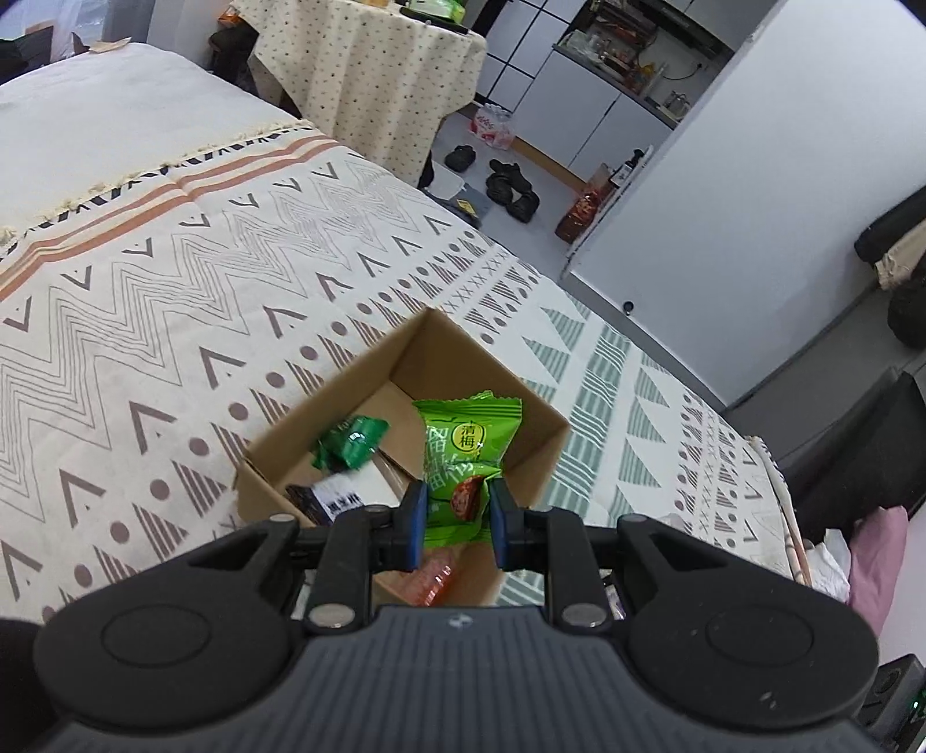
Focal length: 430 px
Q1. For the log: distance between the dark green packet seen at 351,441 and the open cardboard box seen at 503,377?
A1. 12.7 centimeters.

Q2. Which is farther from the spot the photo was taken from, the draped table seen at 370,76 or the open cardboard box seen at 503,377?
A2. The draped table.

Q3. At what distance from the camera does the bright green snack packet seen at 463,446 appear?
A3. 15.0 centimeters.

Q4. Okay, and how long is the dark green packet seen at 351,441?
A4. 6.2 centimeters.

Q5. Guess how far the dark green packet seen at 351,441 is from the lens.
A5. 29.5 centimeters.

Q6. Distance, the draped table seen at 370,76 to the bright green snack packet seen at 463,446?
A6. 82.4 centimeters.

